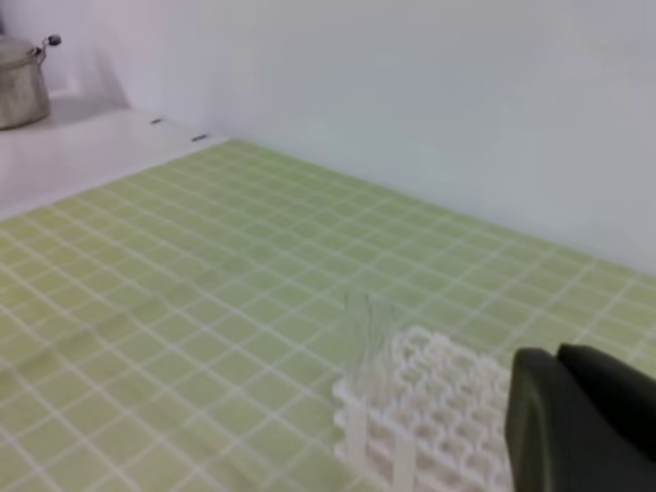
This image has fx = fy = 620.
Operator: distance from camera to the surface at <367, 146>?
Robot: 91.5 cm
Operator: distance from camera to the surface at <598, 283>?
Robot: 68.0 cm
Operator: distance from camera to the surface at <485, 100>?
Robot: 75.3 cm
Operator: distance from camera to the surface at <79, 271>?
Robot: 72.5 cm
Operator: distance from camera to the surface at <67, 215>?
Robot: 85.8 cm
